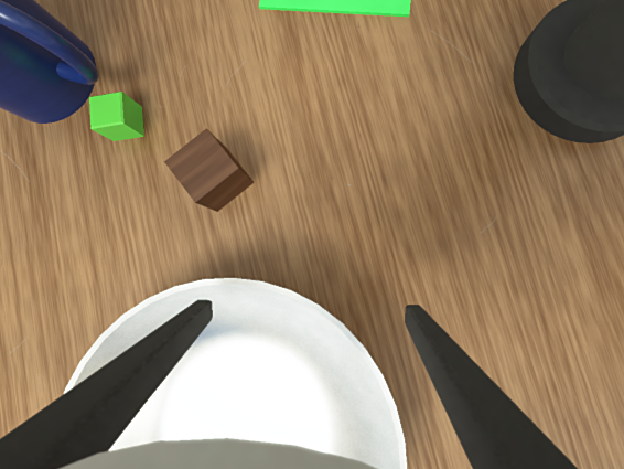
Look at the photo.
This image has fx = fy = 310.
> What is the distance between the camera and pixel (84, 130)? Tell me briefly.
Pixel (84, 130) lies at roughly 22.7 cm from the camera.
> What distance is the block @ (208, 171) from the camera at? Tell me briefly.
In camera coordinates, the block @ (208, 171) has a depth of 18.1 cm.
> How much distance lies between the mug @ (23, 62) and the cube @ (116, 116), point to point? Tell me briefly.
Between the mug @ (23, 62) and the cube @ (116, 116), the distance is 5.2 cm.
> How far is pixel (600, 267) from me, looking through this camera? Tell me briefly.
The camera sees pixel (600, 267) at a depth of 18.1 cm.
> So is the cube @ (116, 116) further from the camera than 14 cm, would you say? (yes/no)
Yes
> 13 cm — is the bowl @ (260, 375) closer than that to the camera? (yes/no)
No
